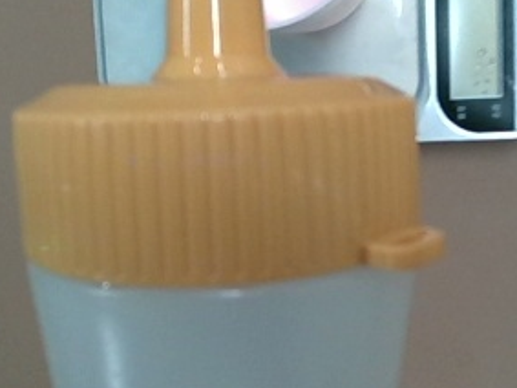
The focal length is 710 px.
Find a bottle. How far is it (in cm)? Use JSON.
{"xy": [229, 240], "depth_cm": 7.1}
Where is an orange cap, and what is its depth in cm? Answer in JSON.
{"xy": [229, 172], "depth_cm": 7.0}
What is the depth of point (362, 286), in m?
0.08
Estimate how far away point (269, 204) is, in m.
0.07
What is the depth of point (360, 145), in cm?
7.6
